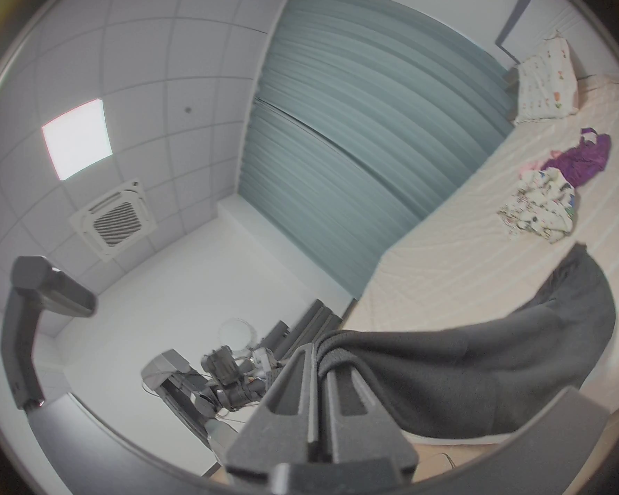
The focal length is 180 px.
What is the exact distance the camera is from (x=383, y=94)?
125.2 cm

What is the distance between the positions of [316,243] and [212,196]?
76.91 inches

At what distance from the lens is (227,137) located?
2194 millimetres

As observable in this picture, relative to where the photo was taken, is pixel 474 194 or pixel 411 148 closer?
pixel 474 194

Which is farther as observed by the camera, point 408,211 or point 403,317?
point 408,211

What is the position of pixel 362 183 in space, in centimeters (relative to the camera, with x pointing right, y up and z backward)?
(57.0, 70.3, -185.8)

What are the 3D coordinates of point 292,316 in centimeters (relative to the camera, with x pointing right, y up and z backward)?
(-26.9, -108.5, -272.1)

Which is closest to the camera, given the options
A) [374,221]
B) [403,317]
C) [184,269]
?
[403,317]

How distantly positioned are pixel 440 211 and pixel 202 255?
3.240 meters

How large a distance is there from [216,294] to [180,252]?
39.43 inches

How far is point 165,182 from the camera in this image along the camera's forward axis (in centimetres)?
185.9

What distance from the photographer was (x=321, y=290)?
9.183 feet

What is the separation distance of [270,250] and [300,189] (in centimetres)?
109.3

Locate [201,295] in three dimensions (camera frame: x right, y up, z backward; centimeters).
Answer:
(-164.9, -71.8, -245.2)

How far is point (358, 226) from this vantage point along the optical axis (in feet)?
7.145

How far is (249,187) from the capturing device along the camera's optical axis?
2994 millimetres

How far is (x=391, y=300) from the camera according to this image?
2.903ft

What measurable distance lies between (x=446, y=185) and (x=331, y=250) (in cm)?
172.0

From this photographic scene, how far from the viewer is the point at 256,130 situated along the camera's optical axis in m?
2.266

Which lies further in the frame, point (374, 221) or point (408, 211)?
point (374, 221)

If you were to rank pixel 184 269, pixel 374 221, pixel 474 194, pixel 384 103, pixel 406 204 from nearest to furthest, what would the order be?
pixel 474 194 → pixel 384 103 → pixel 406 204 → pixel 374 221 → pixel 184 269

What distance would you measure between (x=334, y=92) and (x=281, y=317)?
9.749ft

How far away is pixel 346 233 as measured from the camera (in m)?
2.349
